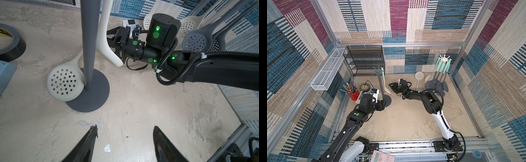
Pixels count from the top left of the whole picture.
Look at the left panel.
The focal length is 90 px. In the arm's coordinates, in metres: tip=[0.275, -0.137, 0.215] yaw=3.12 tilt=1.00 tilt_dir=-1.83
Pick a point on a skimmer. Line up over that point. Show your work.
Skimmer: pixel (64, 82)
Spot straight below the gripper: (101, 130)
Error right in the image ≈ -0.115 m
Error up in the image ≈ 0.108 m
Image right, in the arm's axes = (cos(yaw), sin(yaw)) = (cos(3.12), sin(3.12)) = (-1.000, 0.022)
Image up, in the arm's axes = (-sin(yaw), cos(yaw)) = (-0.022, -1.000)
Move = error right * image right + error up * image up = -0.115 * (-1.000, 0.022) + 0.108 * (-0.022, -1.000) = (0.113, -0.111) m
New position = tip + move = (0.275, -0.137) + (0.113, -0.111) = (0.388, -0.248) m
Length of the move = sqrt(0.113^2 + (-0.111)^2) = 0.158 m
Lined up already (within 0.02 m)? 0.158 >= 0.02, so no
